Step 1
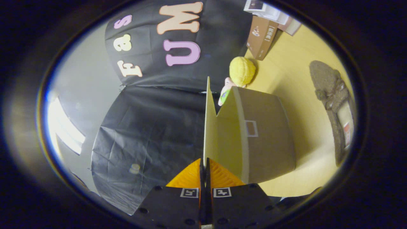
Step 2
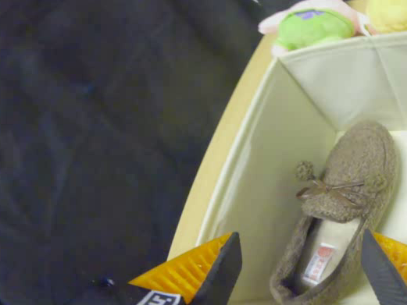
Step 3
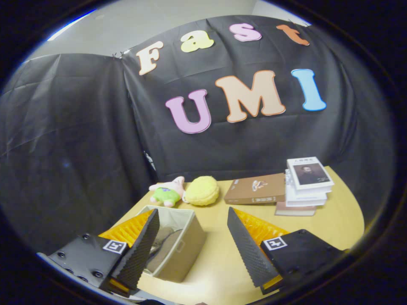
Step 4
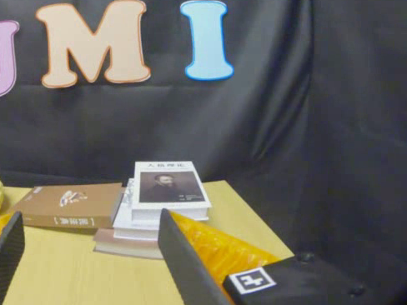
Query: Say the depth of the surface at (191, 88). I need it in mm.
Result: 911 millimetres
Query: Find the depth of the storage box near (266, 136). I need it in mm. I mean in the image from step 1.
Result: 188 millimetres
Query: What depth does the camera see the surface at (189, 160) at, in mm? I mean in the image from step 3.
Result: 1040 millimetres
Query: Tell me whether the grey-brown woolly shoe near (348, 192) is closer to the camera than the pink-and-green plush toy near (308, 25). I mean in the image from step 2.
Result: yes
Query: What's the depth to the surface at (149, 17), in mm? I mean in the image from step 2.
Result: 561 millimetres
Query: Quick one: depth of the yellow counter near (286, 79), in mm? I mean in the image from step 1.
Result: 231 millimetres
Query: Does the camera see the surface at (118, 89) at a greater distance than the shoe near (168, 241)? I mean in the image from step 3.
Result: yes
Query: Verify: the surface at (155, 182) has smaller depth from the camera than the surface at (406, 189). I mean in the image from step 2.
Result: no
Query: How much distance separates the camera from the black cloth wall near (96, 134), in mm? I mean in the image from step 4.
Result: 887 millimetres
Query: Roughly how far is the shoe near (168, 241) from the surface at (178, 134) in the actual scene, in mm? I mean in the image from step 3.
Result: 794 millimetres
